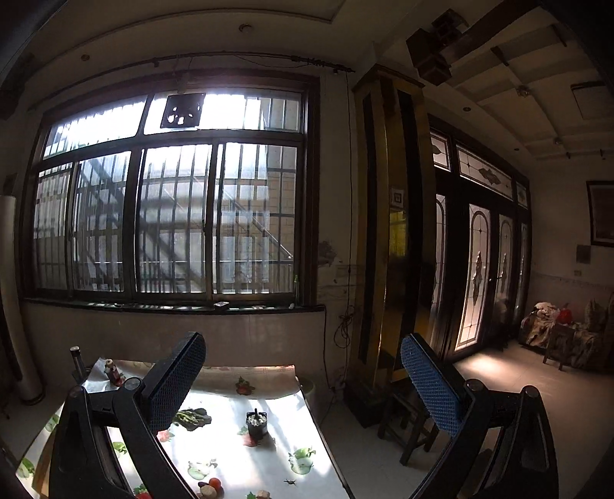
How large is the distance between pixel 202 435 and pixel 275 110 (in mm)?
1946

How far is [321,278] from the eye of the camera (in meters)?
1.582

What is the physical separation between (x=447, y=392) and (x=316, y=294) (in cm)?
151.9

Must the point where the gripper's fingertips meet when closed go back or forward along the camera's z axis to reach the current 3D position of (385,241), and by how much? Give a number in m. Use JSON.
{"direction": "forward", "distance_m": 1.201}

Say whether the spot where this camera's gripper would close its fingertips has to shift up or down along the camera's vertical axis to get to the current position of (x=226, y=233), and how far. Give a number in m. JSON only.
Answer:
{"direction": "up", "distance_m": 0.245}

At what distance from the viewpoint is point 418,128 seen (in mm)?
1276

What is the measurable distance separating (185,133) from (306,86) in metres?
0.970

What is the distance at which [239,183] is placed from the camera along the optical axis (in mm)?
1481

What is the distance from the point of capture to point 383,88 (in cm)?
119.3

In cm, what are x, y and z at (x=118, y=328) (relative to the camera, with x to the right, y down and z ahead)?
(-126.2, 43.2, 119.6)

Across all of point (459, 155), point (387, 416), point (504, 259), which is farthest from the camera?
point (504, 259)

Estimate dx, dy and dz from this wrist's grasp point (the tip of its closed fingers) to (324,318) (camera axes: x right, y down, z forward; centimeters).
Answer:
(14.8, 33.4, 147.6)

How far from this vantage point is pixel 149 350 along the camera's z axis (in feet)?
4.146

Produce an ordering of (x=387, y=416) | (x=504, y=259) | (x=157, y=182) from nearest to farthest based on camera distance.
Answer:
(x=387, y=416) < (x=157, y=182) < (x=504, y=259)

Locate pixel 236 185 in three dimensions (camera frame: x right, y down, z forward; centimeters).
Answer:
(-44.9, -53.6, 147.8)

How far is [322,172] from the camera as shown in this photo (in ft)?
4.902

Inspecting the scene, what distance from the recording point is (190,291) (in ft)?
4.888

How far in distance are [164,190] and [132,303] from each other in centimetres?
81.1

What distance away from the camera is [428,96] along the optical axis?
1662 mm

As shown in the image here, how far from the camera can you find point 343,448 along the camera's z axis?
1183mm

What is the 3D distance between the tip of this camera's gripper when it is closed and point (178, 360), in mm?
71

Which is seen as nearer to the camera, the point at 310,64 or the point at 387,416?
the point at 387,416

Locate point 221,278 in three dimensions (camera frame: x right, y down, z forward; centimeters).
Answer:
(-55.1, 9.1, 151.6)

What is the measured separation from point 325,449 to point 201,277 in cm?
134.0

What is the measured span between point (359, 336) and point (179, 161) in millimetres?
1782

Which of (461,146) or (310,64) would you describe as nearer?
(310,64)

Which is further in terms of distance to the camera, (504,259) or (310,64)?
(504,259)
